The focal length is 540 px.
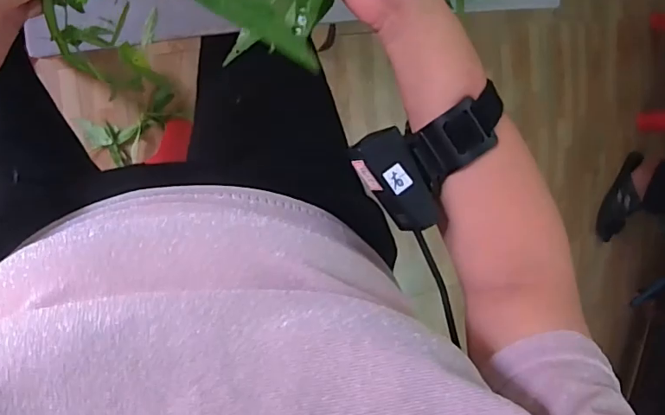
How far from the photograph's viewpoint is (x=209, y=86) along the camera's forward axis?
49.6cm

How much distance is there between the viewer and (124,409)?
177mm

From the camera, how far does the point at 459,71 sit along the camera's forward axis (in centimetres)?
32.7

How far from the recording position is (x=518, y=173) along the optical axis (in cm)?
33.5

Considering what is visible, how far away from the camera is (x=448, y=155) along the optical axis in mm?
336

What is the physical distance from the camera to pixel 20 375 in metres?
0.17

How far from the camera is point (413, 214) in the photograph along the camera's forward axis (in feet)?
1.13

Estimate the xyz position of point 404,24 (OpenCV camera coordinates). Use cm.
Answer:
(4.8, -11.6, 32.7)

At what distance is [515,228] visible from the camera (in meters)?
0.33

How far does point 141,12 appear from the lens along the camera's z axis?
400 millimetres
